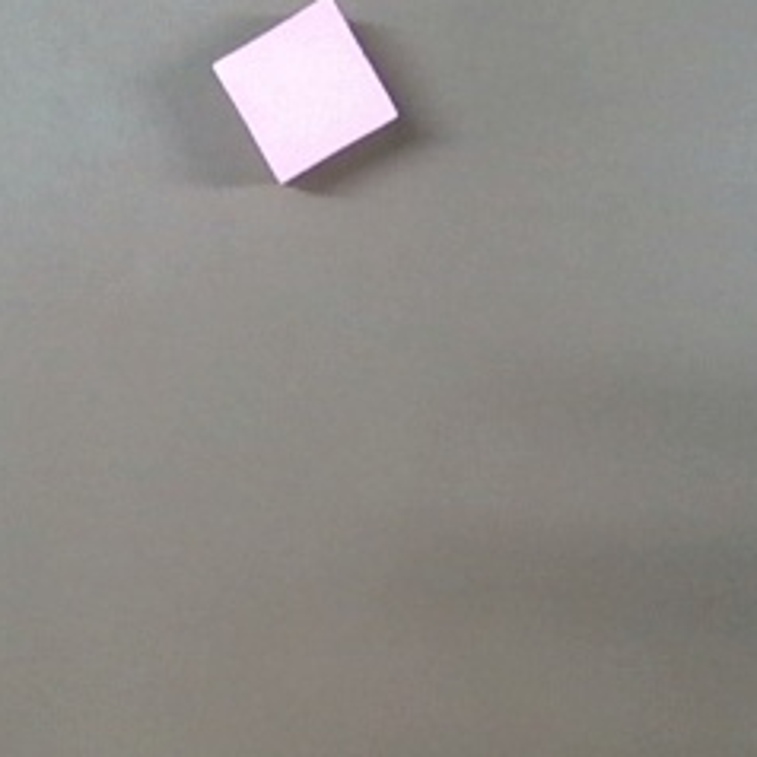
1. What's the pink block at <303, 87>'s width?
approx. 0.059 meters
